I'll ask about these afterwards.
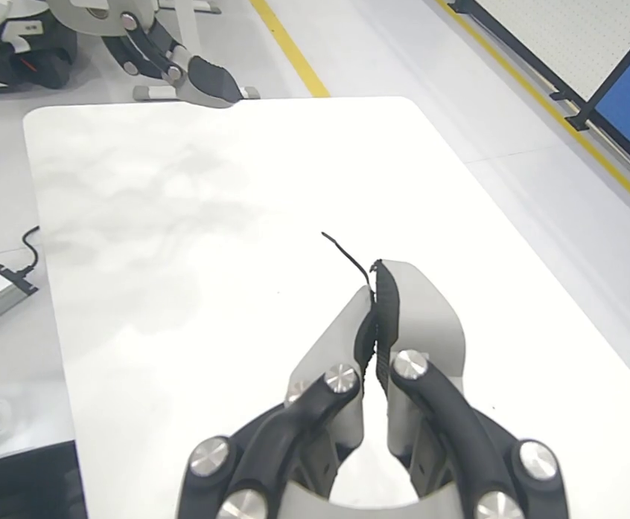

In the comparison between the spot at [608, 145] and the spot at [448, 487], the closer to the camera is the spot at [448, 487].
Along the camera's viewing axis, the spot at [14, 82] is 58.2 inches out.
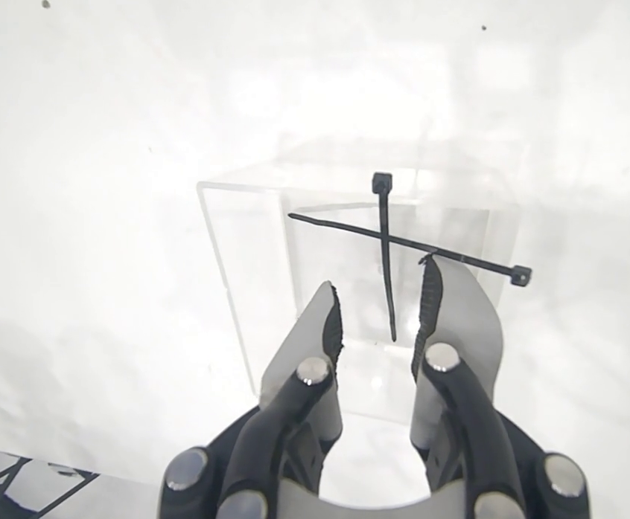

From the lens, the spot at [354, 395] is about 7.4 inches away.
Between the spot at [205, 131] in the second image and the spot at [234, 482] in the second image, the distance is 5.0 inches.
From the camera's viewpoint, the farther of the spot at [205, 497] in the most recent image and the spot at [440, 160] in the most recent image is the spot at [440, 160] in the most recent image.
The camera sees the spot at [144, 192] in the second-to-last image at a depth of 17.7 inches.
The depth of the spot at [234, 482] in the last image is 2.5 inches.
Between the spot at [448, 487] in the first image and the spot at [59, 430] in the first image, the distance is 43.7 inches.
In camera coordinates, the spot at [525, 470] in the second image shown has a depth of 2.3 inches.
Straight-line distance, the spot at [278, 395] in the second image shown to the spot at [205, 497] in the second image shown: 1.0 inches.
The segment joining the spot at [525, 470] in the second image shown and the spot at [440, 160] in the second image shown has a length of 3.9 inches.
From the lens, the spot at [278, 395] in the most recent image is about 3.2 inches away.
